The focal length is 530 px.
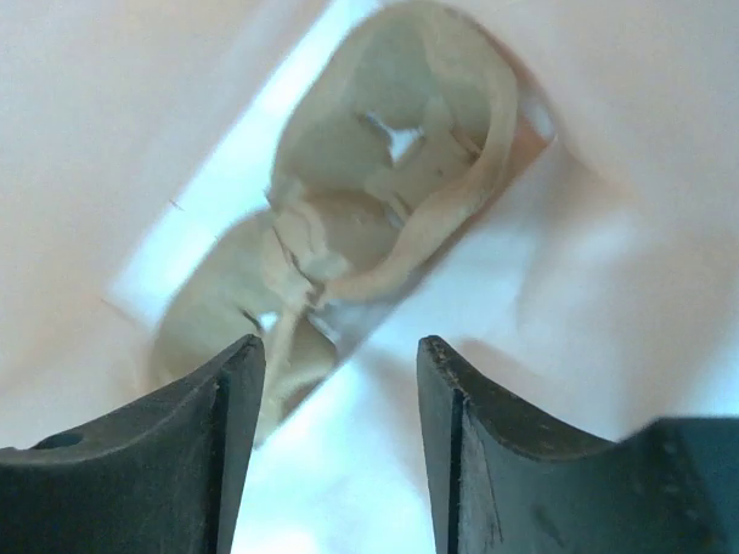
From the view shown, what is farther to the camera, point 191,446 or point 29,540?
point 191,446

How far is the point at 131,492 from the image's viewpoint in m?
0.06

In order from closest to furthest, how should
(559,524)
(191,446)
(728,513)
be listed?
(728,513) → (559,524) → (191,446)

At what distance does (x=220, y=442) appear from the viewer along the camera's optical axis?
0.10m

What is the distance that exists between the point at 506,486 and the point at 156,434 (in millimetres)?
49

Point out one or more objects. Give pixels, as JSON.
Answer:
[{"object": "pulp cup carrier", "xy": [383, 194]}]

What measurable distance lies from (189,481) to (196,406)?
1.3 cm

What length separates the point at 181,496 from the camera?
0.260 feet

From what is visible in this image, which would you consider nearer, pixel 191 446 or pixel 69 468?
pixel 69 468

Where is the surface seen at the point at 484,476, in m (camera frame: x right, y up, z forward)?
(0.015, -0.027, 0.070)

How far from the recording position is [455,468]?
90 mm

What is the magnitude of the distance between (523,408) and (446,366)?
2.6 cm

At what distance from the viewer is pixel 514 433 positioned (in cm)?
7.9

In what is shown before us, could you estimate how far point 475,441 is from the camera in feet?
0.26

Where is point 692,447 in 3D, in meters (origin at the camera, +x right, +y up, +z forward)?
(0.020, -0.011, 0.033)

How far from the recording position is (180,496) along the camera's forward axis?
79 mm

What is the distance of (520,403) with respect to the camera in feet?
0.31

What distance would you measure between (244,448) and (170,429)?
1.86 inches
